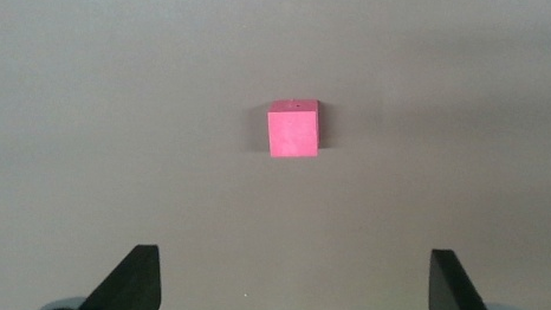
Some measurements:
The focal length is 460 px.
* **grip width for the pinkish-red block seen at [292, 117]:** 61 mm
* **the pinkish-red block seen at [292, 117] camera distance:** 572 mm
